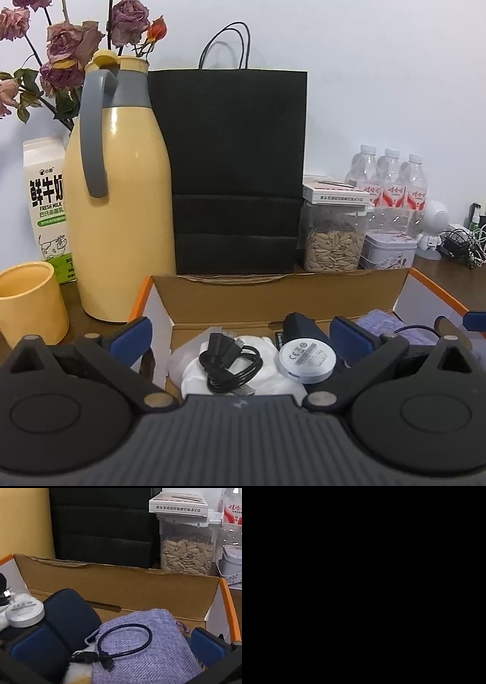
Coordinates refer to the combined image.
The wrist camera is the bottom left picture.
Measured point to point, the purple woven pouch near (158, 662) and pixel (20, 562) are 0.28m apart.
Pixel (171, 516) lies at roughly 0.36m from the camera.
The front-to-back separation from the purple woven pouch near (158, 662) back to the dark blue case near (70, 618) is 0.07m.
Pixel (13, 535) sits 0.36m from the camera.
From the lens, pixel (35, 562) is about 0.34m away.
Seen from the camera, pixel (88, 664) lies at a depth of 0.17m.
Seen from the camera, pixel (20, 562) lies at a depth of 0.34m.
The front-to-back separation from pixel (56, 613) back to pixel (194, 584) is 0.05m.
